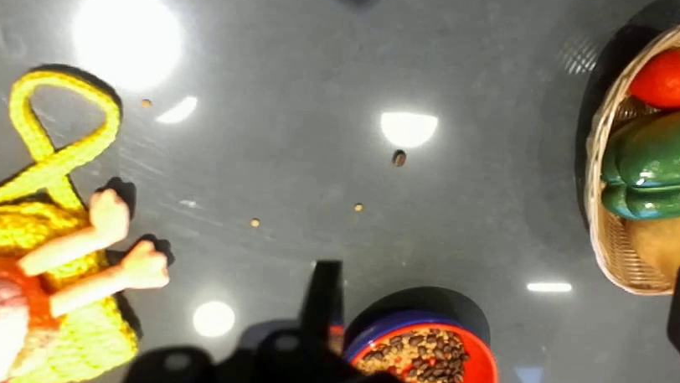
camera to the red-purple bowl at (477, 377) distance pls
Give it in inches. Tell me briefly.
From the lens, the red-purple bowl at (477, 377) is about 20.9 inches away.
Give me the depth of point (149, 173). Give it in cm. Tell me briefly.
From the viewpoint of this photo, point (149, 173) is 43.8 centimeters away.
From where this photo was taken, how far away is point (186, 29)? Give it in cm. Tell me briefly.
Looking through the camera, point (186, 29) is about 40.5 centimeters away.
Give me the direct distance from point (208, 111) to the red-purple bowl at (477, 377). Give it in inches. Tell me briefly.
The vector from point (208, 111) to the red-purple bowl at (477, 377) has a length of 12.7 inches.
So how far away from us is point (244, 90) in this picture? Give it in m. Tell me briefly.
The z-distance from the camera to point (244, 90) is 0.426 meters.
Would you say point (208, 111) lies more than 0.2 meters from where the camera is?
Yes.
